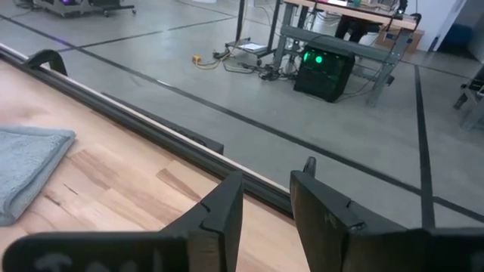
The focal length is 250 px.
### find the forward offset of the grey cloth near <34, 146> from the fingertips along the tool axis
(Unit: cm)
20.1 centimetres

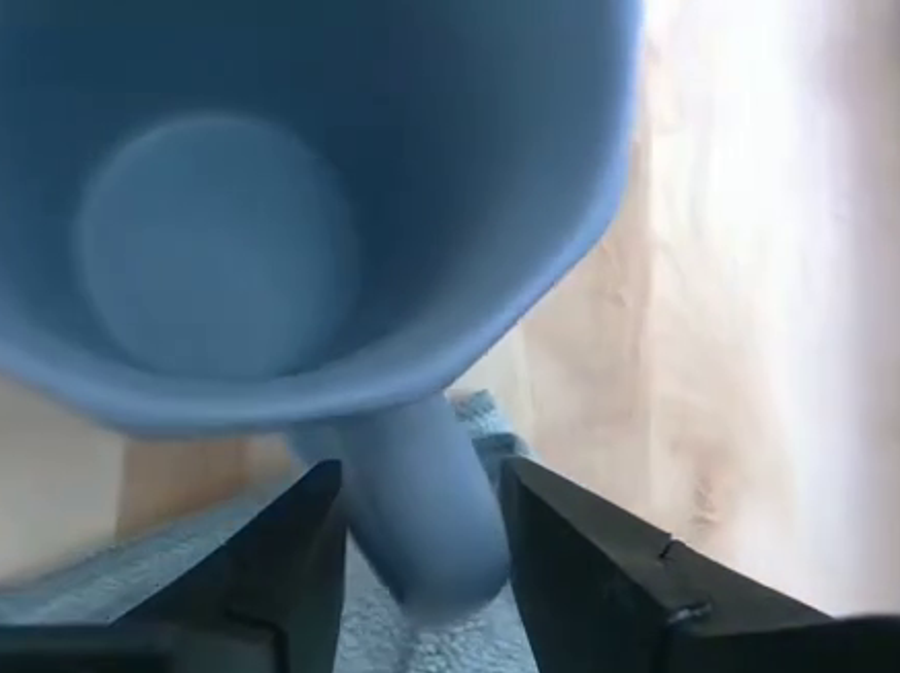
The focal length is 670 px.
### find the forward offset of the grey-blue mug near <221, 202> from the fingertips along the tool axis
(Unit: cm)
6.9 centimetres

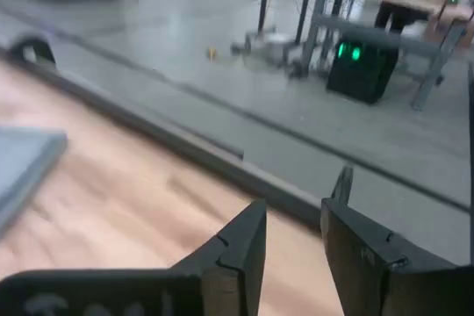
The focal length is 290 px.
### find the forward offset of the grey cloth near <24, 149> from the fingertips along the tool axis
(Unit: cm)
20.3 centimetres

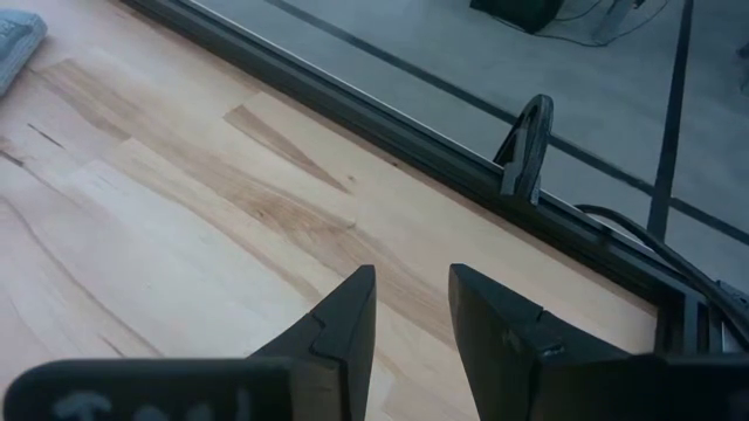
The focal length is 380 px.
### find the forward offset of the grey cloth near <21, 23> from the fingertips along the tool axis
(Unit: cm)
18.4 centimetres

